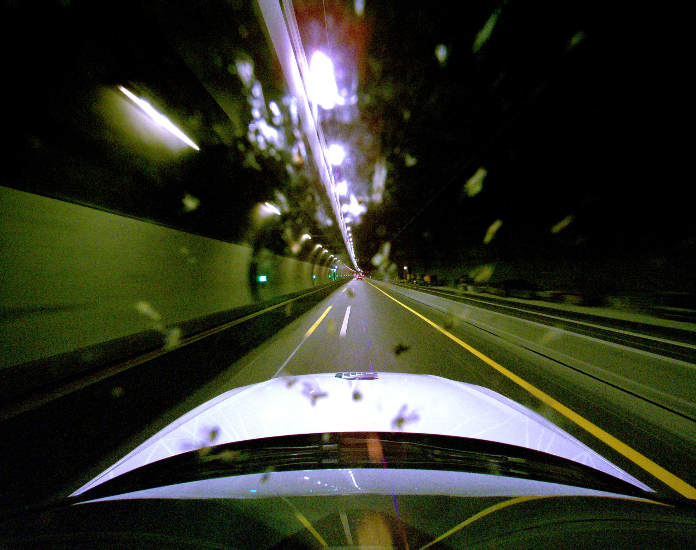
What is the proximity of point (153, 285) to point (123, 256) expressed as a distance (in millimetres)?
1317

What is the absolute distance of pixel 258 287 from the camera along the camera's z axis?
1582 cm

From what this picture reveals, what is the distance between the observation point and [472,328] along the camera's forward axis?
7202 millimetres

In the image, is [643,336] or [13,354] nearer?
[13,354]

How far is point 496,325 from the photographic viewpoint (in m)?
6.46

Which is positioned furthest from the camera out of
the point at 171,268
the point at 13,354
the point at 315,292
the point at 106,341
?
the point at 315,292

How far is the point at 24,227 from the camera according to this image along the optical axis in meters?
4.68

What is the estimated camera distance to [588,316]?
29.0ft

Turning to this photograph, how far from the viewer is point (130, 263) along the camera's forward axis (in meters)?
6.95

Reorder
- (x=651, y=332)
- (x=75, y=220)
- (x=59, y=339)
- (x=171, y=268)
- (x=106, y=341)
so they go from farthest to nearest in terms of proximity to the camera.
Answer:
(x=171, y=268) → (x=651, y=332) → (x=106, y=341) → (x=75, y=220) → (x=59, y=339)

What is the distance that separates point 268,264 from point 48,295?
41.1ft

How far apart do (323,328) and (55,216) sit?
20.1ft

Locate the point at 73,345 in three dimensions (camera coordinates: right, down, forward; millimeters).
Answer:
(-5693, 1444, 5310)

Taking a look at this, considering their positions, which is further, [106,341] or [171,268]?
[171,268]

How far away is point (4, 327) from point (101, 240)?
7.73ft

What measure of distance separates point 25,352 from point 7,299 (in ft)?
3.11

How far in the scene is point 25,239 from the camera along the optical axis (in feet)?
15.5

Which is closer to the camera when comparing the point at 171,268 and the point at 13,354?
the point at 13,354

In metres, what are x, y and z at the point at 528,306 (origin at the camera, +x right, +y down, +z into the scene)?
(7.82, 1.45, 11.58)

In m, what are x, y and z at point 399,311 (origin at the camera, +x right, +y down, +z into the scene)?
(1.89, 1.52, 10.44)

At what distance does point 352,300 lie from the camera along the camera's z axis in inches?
612

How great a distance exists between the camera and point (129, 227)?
6723mm

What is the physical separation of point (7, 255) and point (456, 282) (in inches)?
1045
